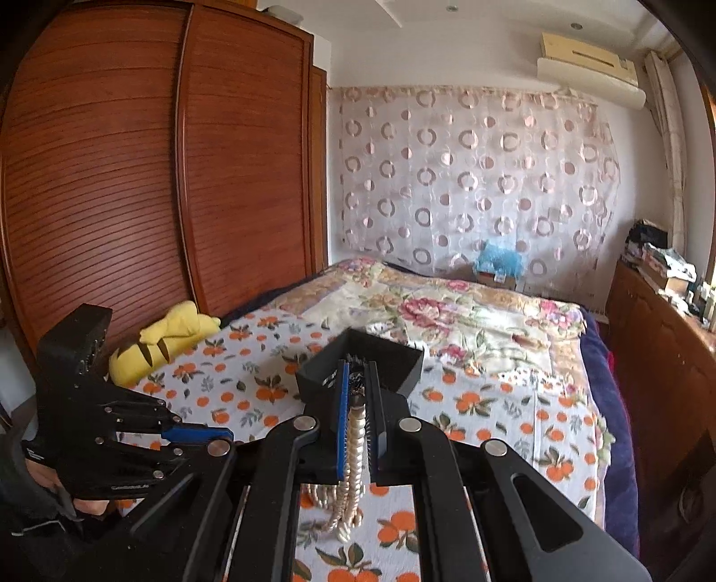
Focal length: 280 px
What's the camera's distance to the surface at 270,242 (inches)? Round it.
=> 49
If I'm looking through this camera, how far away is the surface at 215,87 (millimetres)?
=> 705
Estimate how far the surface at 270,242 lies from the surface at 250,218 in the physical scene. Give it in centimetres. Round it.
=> 18
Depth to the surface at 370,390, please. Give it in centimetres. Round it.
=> 10
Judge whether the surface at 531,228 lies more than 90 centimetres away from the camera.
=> Yes.
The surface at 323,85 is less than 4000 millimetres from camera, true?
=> Yes.
